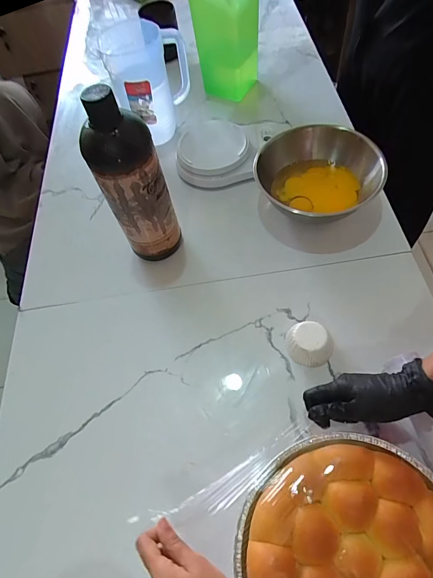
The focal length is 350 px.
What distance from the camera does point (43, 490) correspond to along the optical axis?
0.413 metres

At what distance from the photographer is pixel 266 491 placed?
1.165 feet

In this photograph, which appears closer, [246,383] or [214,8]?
[246,383]

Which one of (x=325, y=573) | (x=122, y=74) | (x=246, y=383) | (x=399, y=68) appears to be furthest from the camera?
(x=399, y=68)

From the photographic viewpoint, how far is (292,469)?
14.30 inches

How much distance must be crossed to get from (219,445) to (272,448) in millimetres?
68

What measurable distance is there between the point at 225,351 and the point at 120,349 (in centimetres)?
15.2

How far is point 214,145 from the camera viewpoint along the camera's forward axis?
627mm

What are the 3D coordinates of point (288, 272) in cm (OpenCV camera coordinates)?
(10.6, -2.4, 52.1)

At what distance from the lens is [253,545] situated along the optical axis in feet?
1.090

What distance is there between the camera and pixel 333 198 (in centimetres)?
58.5

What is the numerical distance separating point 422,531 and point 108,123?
511 millimetres

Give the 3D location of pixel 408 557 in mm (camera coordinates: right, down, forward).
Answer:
(176, 245, 315)

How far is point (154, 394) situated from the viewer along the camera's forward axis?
0.458 metres

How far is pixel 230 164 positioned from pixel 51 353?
0.408 meters

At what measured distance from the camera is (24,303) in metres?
0.555

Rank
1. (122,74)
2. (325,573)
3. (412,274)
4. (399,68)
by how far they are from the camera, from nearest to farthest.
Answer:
(325,573), (412,274), (122,74), (399,68)

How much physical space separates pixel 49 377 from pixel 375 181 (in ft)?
1.725

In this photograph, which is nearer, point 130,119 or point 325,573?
point 325,573

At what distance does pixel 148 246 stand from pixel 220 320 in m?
0.152

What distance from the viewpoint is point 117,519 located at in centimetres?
39.9

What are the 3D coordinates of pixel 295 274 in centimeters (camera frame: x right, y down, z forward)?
(11.7, -2.0, 52.1)

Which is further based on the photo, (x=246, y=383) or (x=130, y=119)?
(x=246, y=383)
